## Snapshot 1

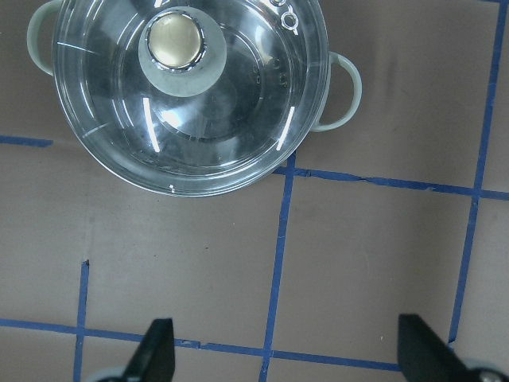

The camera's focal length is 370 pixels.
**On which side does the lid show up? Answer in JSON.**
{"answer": "left"}

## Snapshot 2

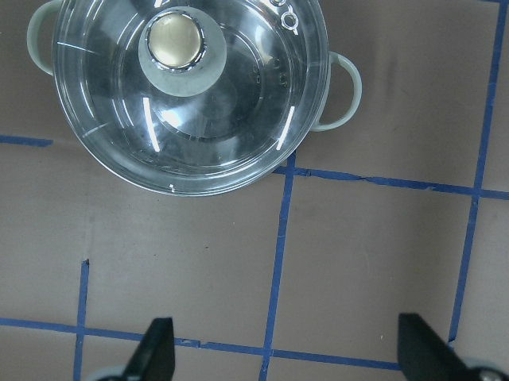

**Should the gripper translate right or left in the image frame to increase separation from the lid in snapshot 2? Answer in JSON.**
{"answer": "right"}

